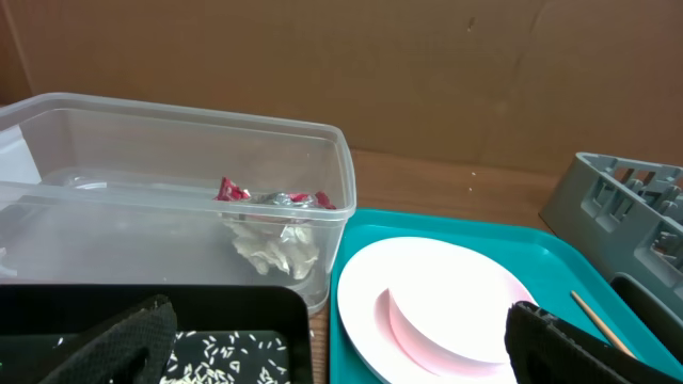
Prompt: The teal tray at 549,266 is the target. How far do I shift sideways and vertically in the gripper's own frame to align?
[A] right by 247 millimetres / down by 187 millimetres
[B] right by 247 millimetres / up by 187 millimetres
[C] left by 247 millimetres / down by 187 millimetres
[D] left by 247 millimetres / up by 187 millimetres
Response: A

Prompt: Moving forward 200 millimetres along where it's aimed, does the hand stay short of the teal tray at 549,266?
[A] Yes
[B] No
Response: A

